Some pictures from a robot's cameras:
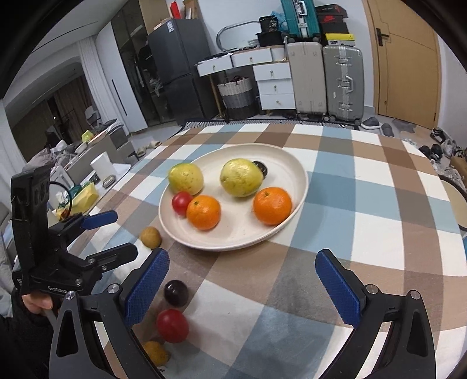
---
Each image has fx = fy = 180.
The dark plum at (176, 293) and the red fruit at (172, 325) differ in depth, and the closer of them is the red fruit.
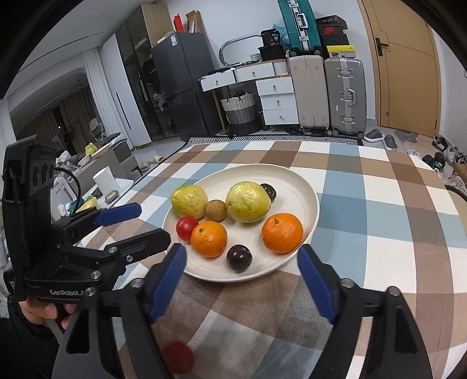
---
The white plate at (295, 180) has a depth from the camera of 25.1 cm.
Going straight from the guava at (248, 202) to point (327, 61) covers 162.9 cm.
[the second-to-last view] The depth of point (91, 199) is 52.8 cm.
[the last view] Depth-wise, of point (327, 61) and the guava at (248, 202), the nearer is the guava at (248, 202).
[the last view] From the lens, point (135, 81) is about 207.0 cm away.
